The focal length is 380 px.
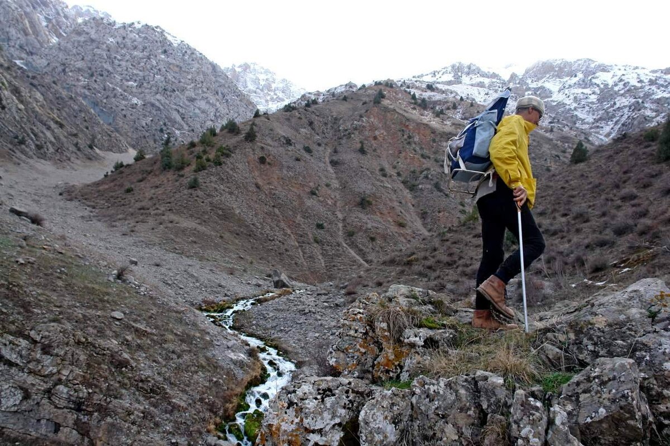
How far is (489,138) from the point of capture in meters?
4.01

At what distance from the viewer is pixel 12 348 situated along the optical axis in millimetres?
5840

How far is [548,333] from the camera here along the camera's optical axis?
3.38 m

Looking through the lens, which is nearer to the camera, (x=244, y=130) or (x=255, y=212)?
(x=255, y=212)

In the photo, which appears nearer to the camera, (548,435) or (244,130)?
(548,435)

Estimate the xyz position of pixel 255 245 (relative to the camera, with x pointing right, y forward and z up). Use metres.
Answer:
(-5.43, 25.58, -1.50)

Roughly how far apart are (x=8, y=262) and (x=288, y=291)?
1130cm

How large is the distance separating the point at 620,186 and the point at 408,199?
2596 cm

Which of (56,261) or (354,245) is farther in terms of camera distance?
(354,245)

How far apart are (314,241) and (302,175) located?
10.2 meters

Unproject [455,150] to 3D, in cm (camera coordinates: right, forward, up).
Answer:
(137, 428, 83)

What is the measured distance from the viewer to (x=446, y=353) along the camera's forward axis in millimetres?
3709

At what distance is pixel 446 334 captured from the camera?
4.06 metres

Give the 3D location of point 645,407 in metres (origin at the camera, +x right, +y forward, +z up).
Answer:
(1.93, 2.33, -1.14)

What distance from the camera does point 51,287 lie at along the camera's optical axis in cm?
771

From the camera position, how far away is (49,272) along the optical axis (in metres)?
8.28

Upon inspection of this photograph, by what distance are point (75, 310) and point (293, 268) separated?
690 inches

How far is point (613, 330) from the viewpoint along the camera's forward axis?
2.98 meters

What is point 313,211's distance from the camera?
32844mm

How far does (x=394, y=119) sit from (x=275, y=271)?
41073 mm

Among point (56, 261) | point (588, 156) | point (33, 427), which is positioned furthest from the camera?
point (588, 156)

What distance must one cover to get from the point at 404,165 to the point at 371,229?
19254mm

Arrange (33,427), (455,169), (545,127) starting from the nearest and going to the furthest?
(455,169) → (33,427) → (545,127)
